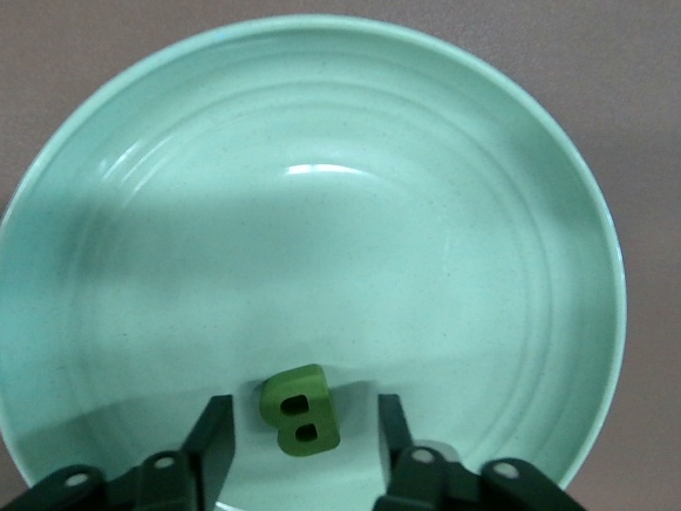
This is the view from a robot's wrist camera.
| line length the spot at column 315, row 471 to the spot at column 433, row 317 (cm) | 7.4 |
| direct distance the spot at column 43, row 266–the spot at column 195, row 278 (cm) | 4.4 |
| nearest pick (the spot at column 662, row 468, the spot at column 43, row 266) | spot at column 43, row 266 |
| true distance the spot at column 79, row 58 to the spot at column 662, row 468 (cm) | 27.2 |
